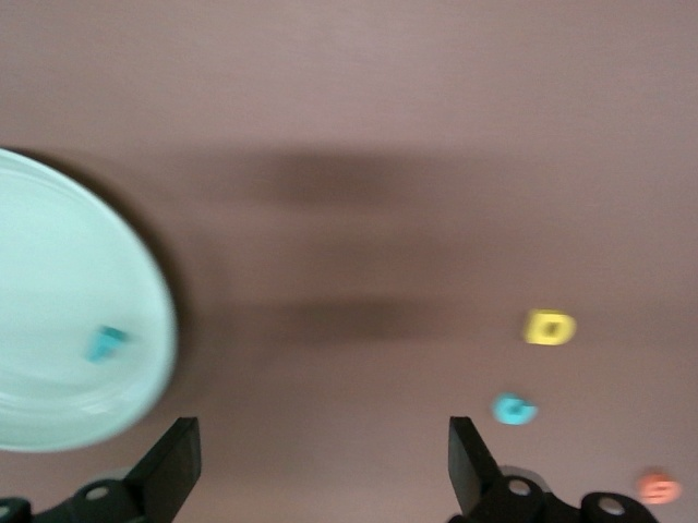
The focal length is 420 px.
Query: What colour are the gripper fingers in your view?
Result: The gripper fingers are black.
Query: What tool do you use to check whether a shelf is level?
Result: A spirit level
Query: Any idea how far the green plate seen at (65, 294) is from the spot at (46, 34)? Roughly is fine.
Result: About 6 inches.
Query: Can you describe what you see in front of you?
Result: I see a brownish surface with a pale green plate on the left holding a small blue piece, a few small colourful pieces on the right, and two black gripper fingers at the bottom.
